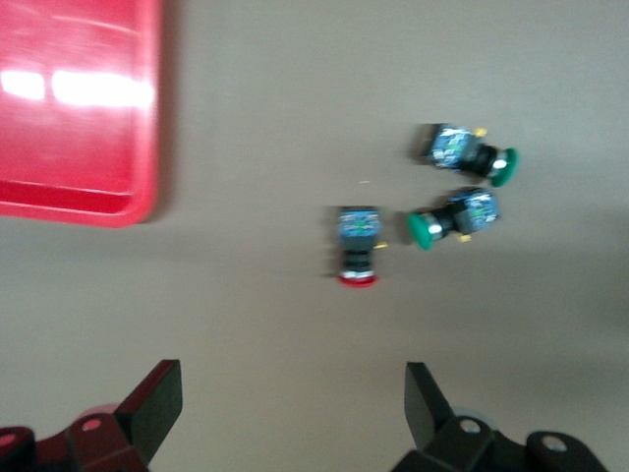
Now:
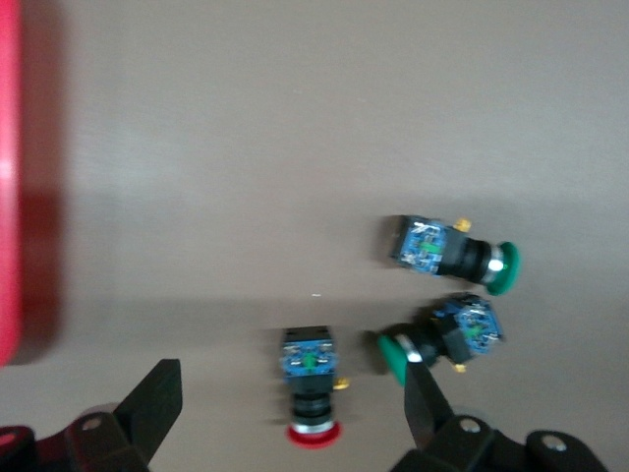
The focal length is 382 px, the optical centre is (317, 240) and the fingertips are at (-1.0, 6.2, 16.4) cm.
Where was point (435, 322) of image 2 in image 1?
[451, 204]
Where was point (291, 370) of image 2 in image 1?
[345, 233]
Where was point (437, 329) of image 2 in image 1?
[451, 210]
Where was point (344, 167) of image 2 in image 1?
[394, 84]
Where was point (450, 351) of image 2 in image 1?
[459, 226]
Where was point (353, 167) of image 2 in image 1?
[401, 84]
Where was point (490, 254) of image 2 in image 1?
[496, 156]
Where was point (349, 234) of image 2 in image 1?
[394, 136]
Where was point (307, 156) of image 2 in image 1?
[367, 74]
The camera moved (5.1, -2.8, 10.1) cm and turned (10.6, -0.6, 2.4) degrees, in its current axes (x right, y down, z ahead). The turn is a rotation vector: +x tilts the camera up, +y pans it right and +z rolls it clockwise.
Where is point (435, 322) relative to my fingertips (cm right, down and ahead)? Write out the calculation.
Same point in image 1: (451, 204)
Lens distortion: small
Corrected for the turn = (451, 204) rotated by (-10.6, 0.6, -2.4) degrees = (455, 269)
Shift in y = 269 − 322 = -53 px
Pixels from centre = 269 − 240 = 29 px
Depth = (focal length × move down − pixels from centre × move ahead) / shift = (382 × (-2.8) − 29 × 10.1) / (-53) = (-1069.6 − 292.9) / (-53) = -1362.5 / (-53) = 25.7 cm
Right of the camera = (x − centre x) × depth / focal length = (435 − 317) × 25.7 / 382 = 7.9 cm
Down from the camera = (y − centre y) × depth / focal length = (322 − 240) × 25.7 / 382 = 5.5 cm
Offset = (right, down, depth) − fingertips = (7.9, 5.5, 25.7) − (-1.0, 6.2, 16.4) = (8.9, -0.7, 9.3) cm
Between the fingers? no
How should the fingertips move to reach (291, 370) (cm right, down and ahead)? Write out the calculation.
Same point in image 1: (345, 233)
Lens distortion: small
Corrected for the turn = (345, 233) rotated by (-10.6, 0.6, -2.4) degrees = (351, 303)
Shift in y = 303 − 370 = -67 px
Pixels from centre = 303 − 240 = 63 px
Depth = (focal length × move down − pixels from centre × move ahead) / shift = (382 × (-2.8) − 63 × 10.1) / (-67) = (-1069.6 − 636.3) / (-67) = -1705.9 / (-67) = 25.5 cm
Right of the camera = (x − centre x) × depth / focal length = (291 − 317) × 25.5 / 382 = -1.7 cm
Down from the camera = (y − centre y) × depth / focal length = (370 − 240) × 25.5 / 382 = 8.7 cm
Offset = (right, down, depth) − fingertips = (-1.7, 8.7, 25.5) − (-1.0, 6.2, 16.4) = (-0.7, 2.5, 9.1) cm
Between the fingers? no
